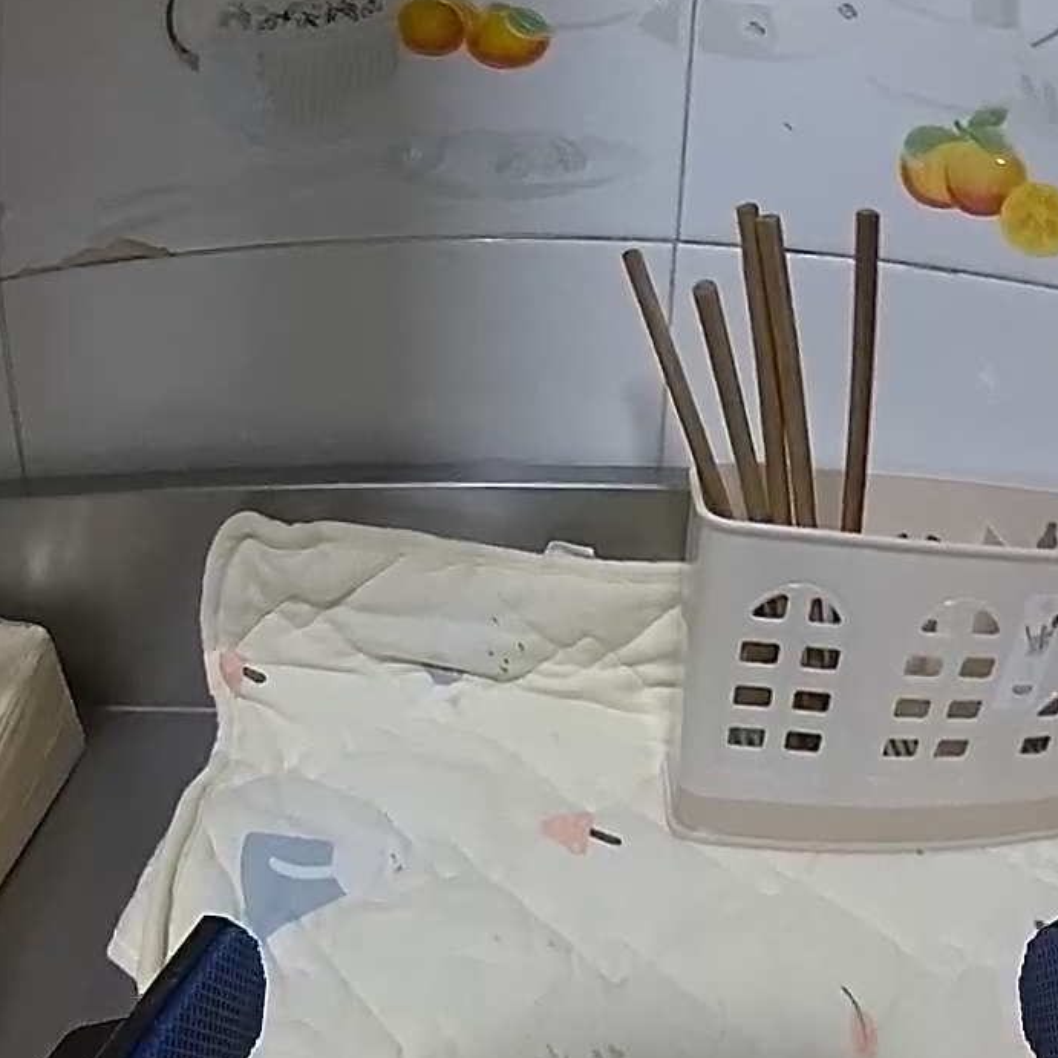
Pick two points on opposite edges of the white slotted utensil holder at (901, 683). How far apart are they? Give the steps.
Real span ≈ 15.4 cm
Edges: (898, 848), (925, 479)
Apparent span = √((925 - 898)² + (848 - 479)²) = 370 px
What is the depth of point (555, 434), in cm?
42.9
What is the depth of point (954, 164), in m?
0.374
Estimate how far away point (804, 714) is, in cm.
35.2
